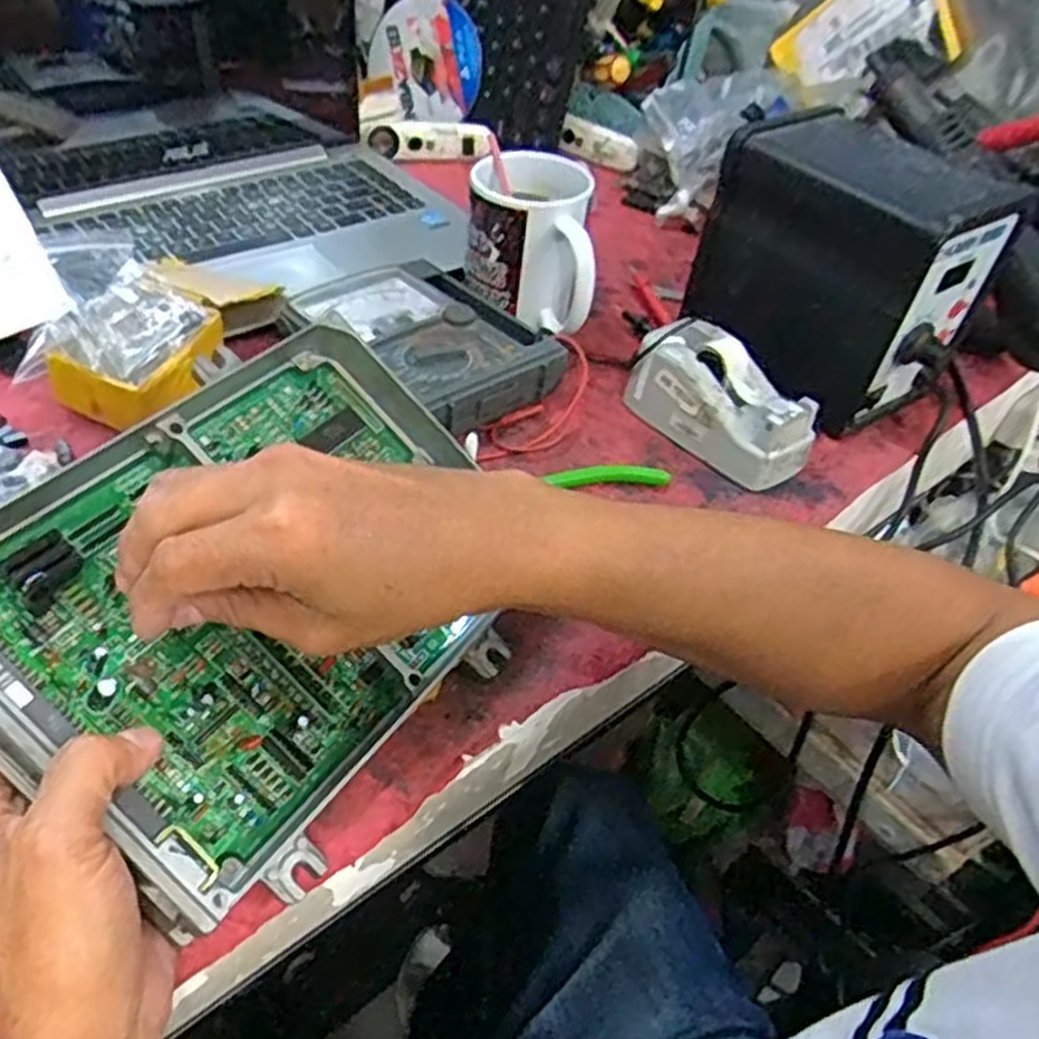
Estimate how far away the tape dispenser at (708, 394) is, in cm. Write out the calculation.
Edges: (640, 346), (805, 463)
True size: about 12.5 cm
Size in the image = sqrt((805 - 640)^2 + (463 - 346)^2) = 202 px
Focal length: about 860 px
Distance from the camera = focal length * true size / size in the image = 860 * 12.5 / 202 = 53.2 cm
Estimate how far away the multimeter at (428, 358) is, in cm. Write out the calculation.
Edges: (333, 281), (534, 404)
True size: about 15.6 cm
Size in the image = sqrt((534 - 333)^2 + (404 - 281)^2) = 236 px
Distance from the camera = focal length * true size / size in the image = 860 * 15.6 / 236 = 56.8 cm
